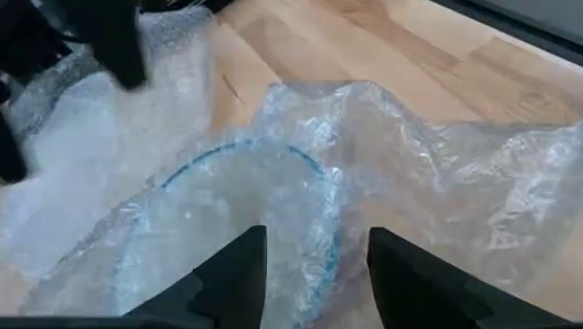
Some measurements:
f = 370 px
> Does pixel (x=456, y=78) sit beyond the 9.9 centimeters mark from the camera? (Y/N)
Y.
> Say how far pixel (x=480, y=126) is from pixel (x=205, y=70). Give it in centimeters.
25.3
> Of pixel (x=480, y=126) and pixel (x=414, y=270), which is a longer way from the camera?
pixel (x=480, y=126)
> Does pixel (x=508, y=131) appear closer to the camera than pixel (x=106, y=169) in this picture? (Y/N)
Y.
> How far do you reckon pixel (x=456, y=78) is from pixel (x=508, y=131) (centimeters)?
5.6
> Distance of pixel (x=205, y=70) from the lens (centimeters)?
36.2
